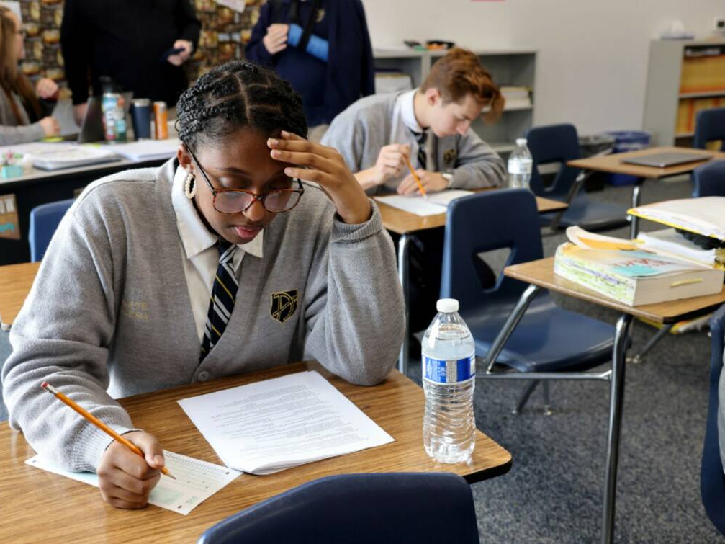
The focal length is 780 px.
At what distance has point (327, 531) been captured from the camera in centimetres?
82

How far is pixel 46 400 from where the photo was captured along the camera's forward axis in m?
1.13

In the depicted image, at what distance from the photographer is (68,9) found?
403cm

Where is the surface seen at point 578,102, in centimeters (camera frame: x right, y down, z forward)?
(178, -140, 647)

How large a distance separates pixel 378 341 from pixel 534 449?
133 centimetres

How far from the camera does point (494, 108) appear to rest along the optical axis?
279cm

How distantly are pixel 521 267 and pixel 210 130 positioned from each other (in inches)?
45.4

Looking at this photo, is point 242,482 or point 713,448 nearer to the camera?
point 242,482

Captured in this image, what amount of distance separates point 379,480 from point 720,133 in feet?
15.0

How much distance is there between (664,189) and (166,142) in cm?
427

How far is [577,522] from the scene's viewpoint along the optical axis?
2136 mm

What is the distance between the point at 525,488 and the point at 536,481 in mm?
52

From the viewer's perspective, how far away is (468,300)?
2417 mm

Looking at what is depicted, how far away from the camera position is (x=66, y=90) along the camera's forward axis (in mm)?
4319

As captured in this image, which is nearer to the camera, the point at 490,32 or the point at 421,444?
the point at 421,444

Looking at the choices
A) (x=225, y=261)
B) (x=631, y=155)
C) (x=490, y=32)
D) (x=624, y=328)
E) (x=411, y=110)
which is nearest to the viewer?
(x=225, y=261)

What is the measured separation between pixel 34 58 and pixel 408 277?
8.76 ft

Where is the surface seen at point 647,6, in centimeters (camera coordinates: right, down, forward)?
(240, -224, 659)

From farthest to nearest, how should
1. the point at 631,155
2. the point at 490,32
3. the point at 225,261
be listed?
the point at 490,32 > the point at 631,155 > the point at 225,261

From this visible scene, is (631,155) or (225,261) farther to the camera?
(631,155)

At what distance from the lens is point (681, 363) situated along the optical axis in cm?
315

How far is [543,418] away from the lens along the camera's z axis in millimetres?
2699

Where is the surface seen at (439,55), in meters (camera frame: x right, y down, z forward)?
(0.52, -1.46, 5.26)
